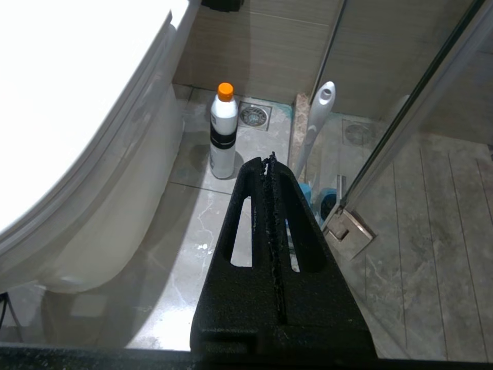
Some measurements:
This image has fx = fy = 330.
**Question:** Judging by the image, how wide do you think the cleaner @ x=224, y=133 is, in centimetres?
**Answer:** 5.8 centimetres

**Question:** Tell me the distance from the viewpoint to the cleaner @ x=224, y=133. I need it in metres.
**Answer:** 0.709 metres

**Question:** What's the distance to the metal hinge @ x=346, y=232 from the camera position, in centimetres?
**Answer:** 47.6 centimetres

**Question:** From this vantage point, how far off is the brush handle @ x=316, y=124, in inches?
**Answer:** 18.2 inches

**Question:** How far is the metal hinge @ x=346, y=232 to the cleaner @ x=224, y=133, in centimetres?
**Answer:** 34.5 centimetres

